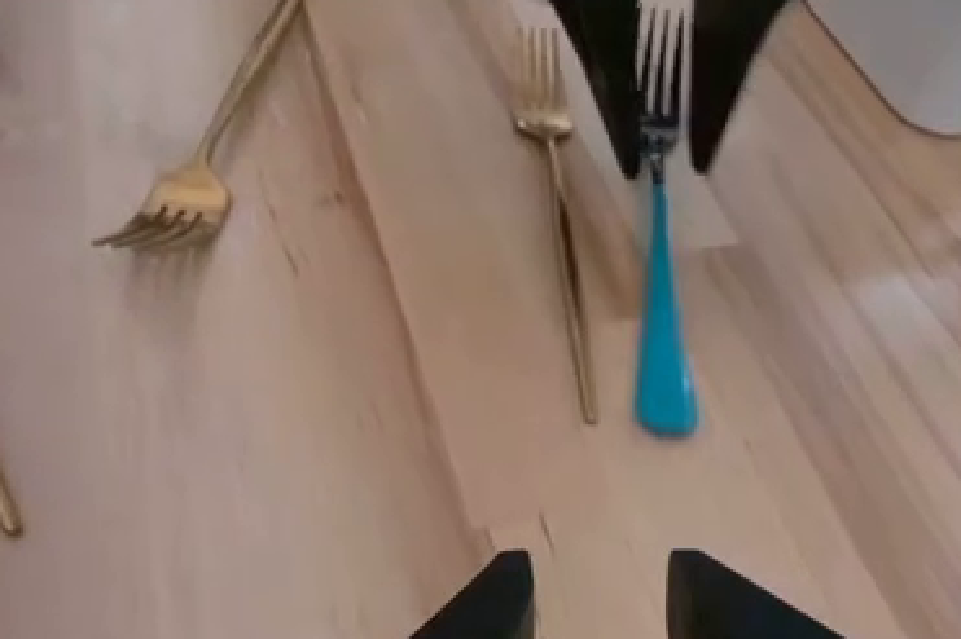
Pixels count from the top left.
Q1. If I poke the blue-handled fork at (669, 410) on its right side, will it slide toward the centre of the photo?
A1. Yes.

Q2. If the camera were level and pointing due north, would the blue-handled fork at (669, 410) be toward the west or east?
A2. East.

